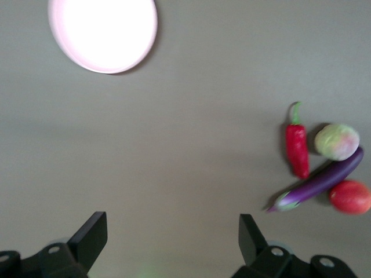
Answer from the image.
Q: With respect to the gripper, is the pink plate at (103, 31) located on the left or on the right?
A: left
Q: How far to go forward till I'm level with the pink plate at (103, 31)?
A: 302 mm
